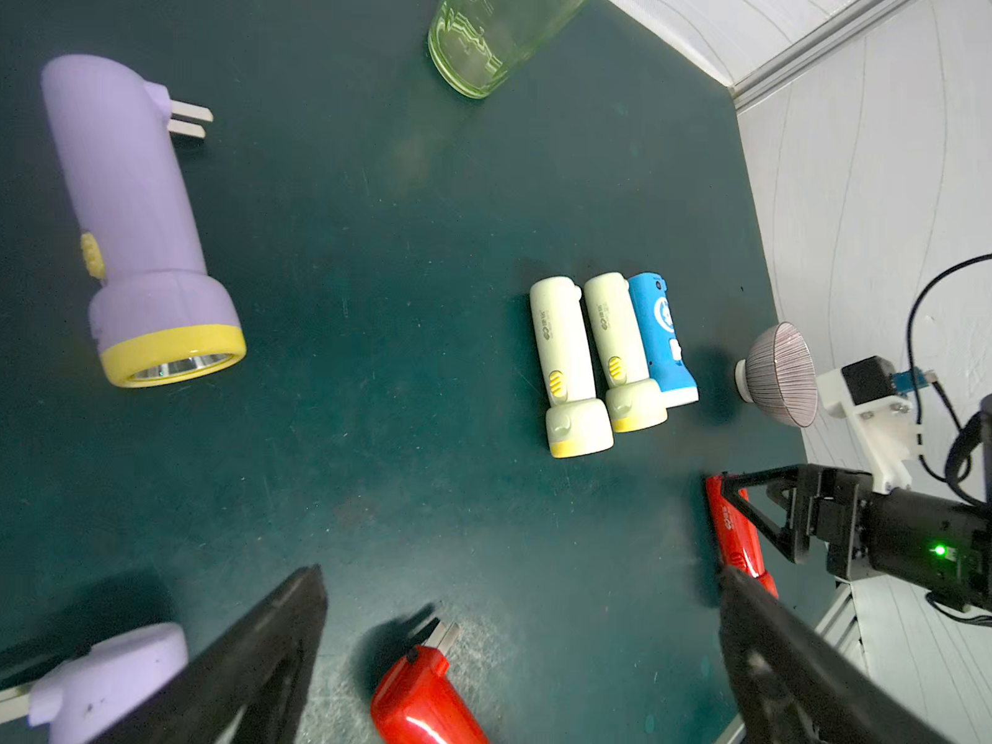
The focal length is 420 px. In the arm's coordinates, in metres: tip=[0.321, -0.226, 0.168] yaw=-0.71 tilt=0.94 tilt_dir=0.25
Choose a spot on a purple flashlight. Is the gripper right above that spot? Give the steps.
Purple flashlight: at (134, 219)
Where the gripper would land: (337, 528)
Gap right in the picture: about -0.095 m
Gap up in the picture: about 0.115 m
Picture right, in the arm's axes = (cos(yaw), sin(yaw)) = (cos(-0.71), sin(-0.71)) = (0.758, -0.652)
Picture up, in the arm's axes = (-sin(yaw), cos(yaw)) = (0.652, 0.758)
Move = gap right * picture right + gap up * picture up = -0.095 * (0.758, -0.652) + 0.115 * (0.652, 0.758) = (0.003, 0.149) m
Goal = tip + move = (0.321, -0.226) + (0.003, 0.149) = (0.324, -0.077) m
Length of the move = sqrt(0.003^2 + 0.149^2) = 0.149 m
Lined up (within 0.02 m)? 0.149 >= 0.02, so no
